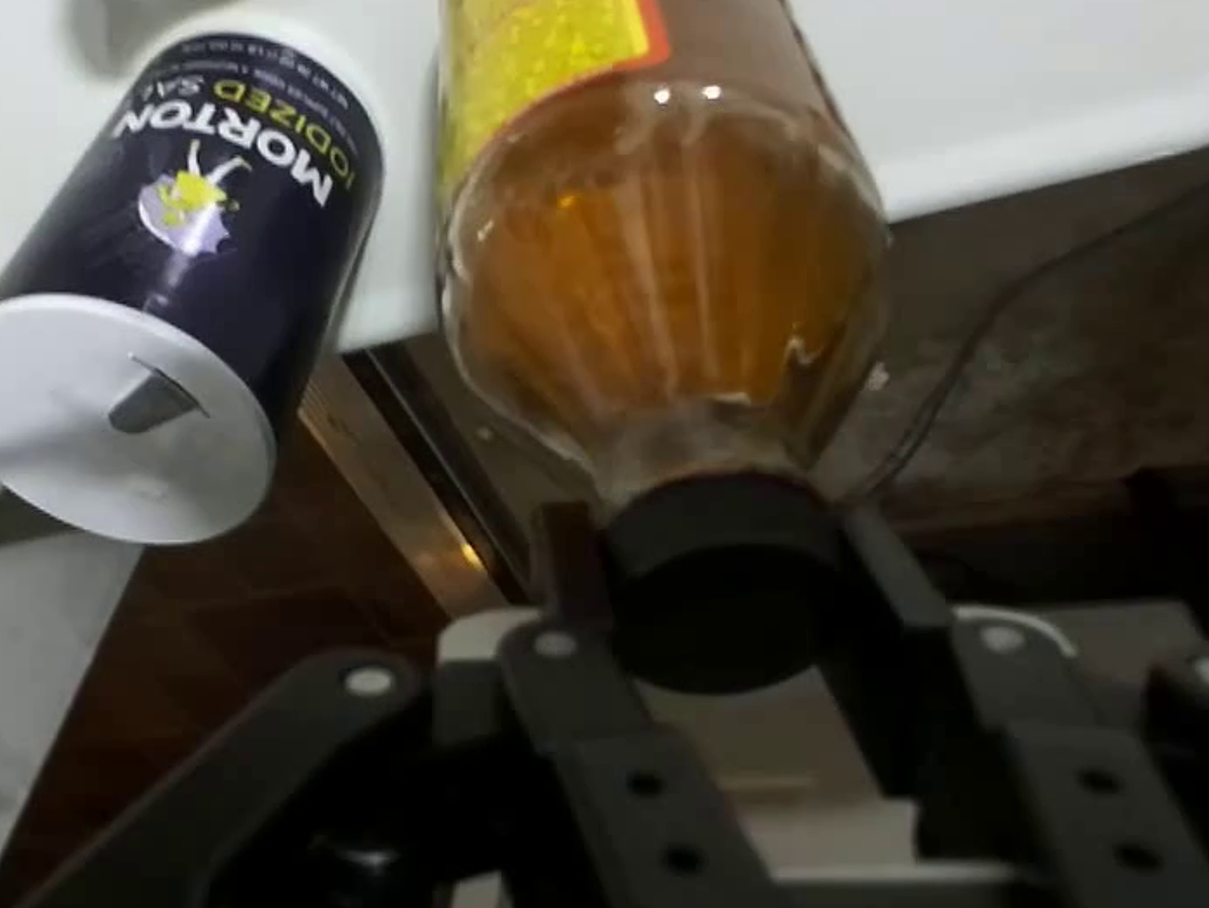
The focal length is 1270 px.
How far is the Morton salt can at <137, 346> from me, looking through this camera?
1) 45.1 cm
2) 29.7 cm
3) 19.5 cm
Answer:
2
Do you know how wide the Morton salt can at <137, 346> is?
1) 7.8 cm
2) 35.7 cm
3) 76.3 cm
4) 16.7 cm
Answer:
1
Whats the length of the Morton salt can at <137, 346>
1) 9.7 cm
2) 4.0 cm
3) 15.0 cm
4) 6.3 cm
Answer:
3
